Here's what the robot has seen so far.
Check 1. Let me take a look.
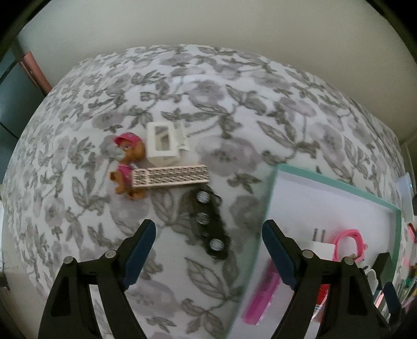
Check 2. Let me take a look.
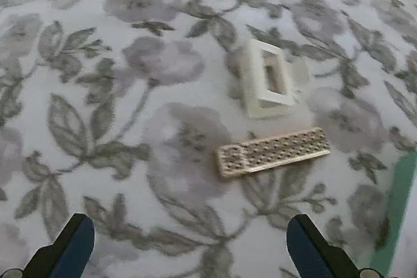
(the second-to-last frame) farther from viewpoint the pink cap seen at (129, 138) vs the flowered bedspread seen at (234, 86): the flowered bedspread
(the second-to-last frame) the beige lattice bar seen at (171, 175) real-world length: 3 in
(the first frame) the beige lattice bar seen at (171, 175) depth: 6 in
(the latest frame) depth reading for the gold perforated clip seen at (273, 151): 7 in
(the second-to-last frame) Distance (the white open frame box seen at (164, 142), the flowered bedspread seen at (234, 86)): 6 in
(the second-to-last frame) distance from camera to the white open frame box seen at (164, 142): 7 in
